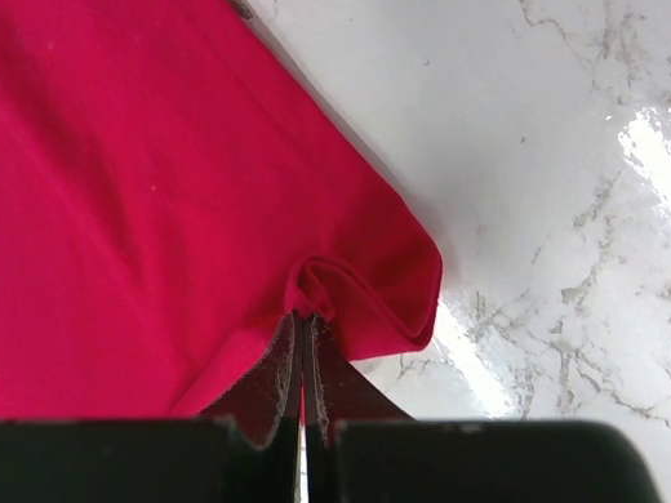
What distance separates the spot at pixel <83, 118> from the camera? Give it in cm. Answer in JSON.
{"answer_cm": 21.6}
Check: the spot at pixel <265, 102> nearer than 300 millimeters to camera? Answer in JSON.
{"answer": true}
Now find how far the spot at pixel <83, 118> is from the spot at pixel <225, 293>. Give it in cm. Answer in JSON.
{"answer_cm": 9.9}
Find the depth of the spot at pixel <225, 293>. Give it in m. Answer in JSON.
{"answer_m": 0.216}
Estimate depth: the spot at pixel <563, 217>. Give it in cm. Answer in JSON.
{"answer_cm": 15.8}
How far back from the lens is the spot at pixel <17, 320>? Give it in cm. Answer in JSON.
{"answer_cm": 28.7}
